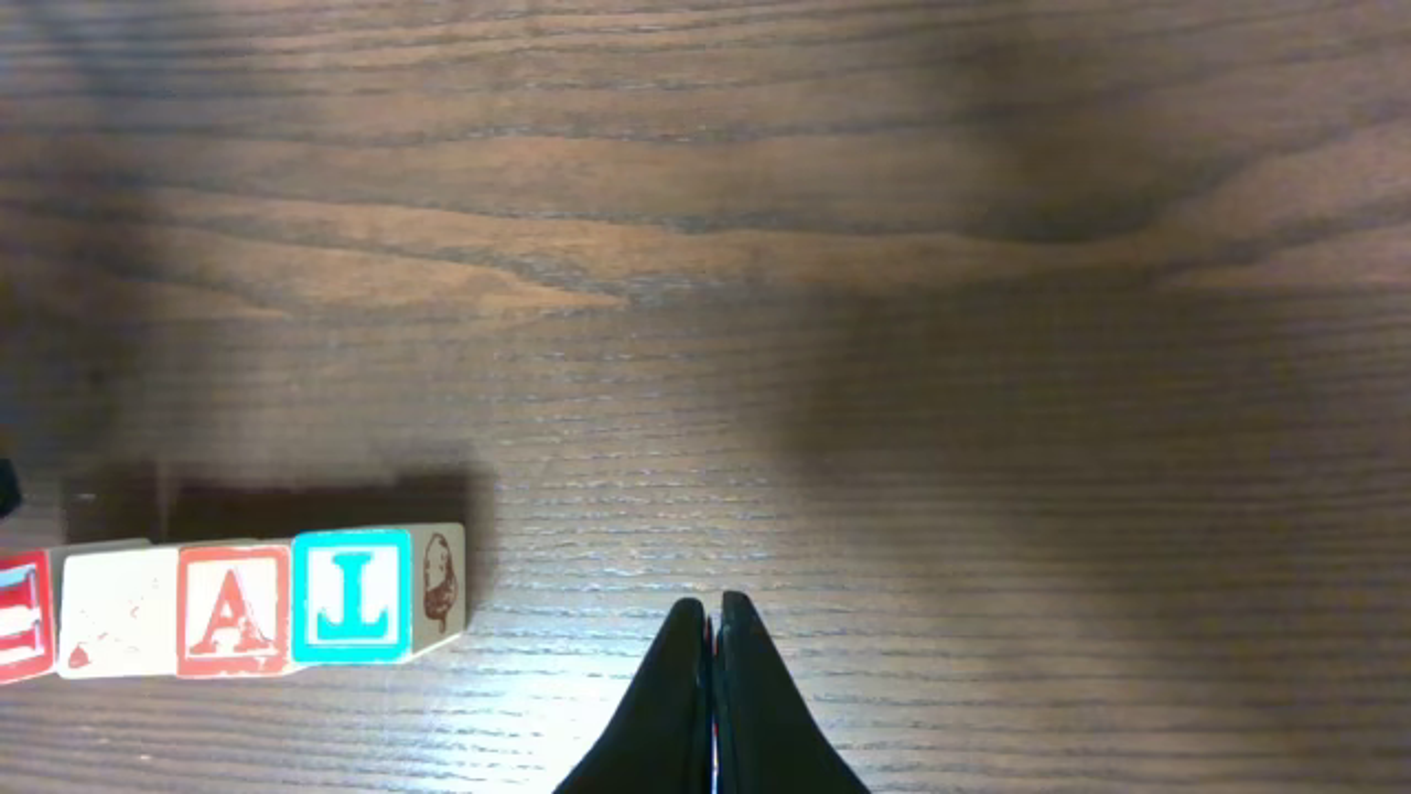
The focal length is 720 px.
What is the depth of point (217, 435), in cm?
20.6
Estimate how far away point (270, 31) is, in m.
0.222
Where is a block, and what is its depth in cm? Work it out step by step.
Pixel: (380, 576)
Edge pixels: (380, 528), (380, 662)
Span in pixels = 662 - 528 = 134 px
Physical span ≈ 3.0 cm
Distance from the camera = focal length * physical span / span in pixels = 720 * 3.0 / 134 = 16.1 cm
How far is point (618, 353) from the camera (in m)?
0.196
